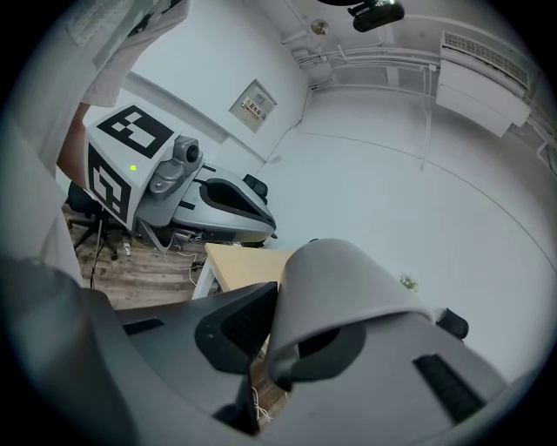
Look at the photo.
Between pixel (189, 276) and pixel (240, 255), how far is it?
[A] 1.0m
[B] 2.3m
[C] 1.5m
[A] 1.0m
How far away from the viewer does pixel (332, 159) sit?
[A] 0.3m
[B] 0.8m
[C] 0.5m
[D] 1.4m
[D] 1.4m
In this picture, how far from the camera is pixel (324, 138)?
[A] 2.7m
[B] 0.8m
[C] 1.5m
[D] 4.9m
[C] 1.5m
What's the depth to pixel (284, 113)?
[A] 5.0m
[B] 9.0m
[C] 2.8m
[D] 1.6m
[D] 1.6m
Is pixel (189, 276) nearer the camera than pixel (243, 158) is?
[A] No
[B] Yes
[B] Yes
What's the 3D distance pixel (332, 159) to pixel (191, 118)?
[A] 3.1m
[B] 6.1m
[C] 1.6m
[C] 1.6m
